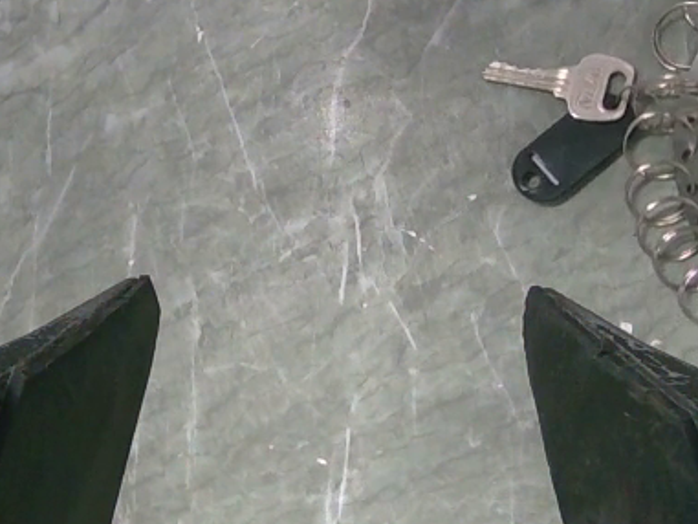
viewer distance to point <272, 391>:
12in
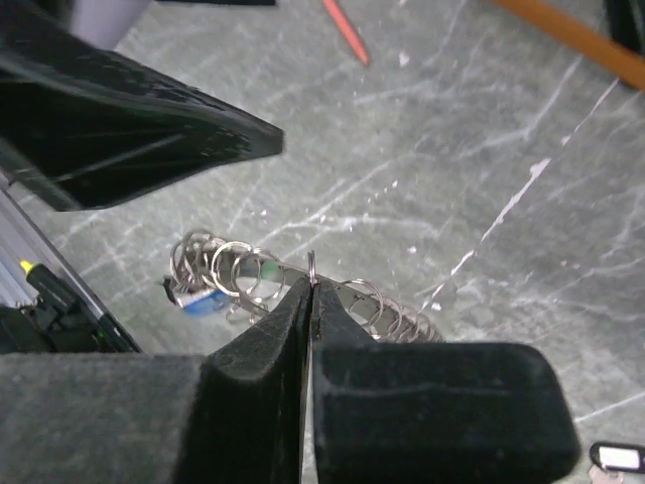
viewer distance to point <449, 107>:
16in
